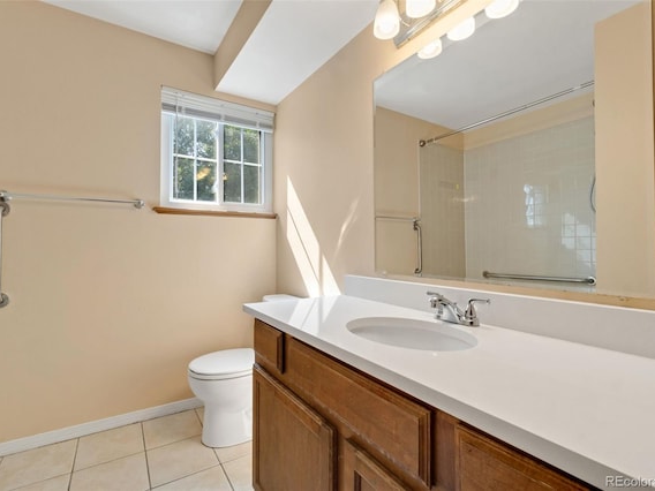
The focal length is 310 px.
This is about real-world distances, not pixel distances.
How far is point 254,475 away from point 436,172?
1.42m

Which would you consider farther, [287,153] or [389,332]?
[287,153]

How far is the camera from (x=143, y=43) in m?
1.88

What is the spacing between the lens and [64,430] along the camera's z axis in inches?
64.1

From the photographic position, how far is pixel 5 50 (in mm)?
1507

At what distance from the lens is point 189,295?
2001 millimetres

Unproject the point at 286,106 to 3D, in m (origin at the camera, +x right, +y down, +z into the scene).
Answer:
(-0.30, -0.99, 2.21)

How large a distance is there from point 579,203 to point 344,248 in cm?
99

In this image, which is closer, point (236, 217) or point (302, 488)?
point (302, 488)

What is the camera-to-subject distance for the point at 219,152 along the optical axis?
220 centimetres

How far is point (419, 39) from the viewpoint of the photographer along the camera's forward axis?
1280 mm

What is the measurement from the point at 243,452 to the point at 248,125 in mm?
2062

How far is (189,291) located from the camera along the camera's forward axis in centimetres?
200

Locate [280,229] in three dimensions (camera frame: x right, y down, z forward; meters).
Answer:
(-0.35, -0.12, 2.29)

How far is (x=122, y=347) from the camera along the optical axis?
1.79 metres

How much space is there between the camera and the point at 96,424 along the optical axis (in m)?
1.71

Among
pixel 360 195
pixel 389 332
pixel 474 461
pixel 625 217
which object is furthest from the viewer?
pixel 360 195

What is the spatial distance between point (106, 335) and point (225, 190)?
1165 millimetres

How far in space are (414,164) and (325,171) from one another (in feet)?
1.90

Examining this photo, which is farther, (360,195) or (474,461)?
(360,195)

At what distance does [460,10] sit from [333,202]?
0.95 m

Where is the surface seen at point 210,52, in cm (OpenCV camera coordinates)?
(-80, -131, 208)

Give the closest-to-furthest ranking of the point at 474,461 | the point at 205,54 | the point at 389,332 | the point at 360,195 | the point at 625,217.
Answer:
the point at 474,461, the point at 625,217, the point at 389,332, the point at 360,195, the point at 205,54
